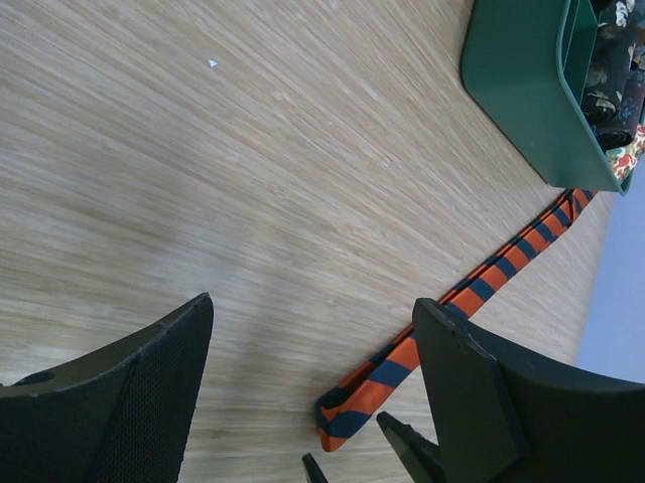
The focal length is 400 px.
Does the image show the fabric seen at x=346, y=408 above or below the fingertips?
Below.

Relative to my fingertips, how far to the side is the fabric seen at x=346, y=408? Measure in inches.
0.8 inches right.

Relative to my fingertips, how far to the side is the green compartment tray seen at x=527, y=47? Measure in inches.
6.3 inches right.

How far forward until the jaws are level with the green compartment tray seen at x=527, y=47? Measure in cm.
21.9 centimeters.

